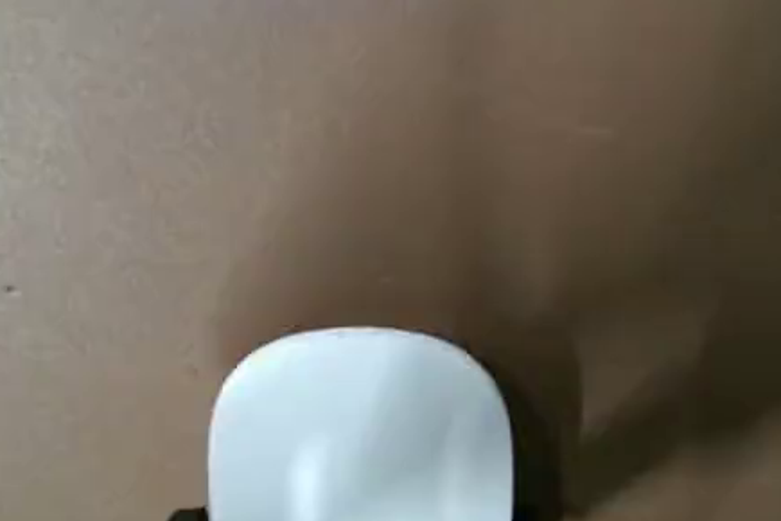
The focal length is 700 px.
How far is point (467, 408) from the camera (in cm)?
12.7
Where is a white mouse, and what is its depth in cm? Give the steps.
Location: (361, 480)
Endpoints: (210, 506), (512, 506)
Size in the image = 512 − 210 = 302 px
Real size ≈ 5.8 cm
Depth = focal length × real size / size in the image = 700 × 5.8 / 302 = 13.4 cm
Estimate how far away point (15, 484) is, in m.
0.154
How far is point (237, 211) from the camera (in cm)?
11.8
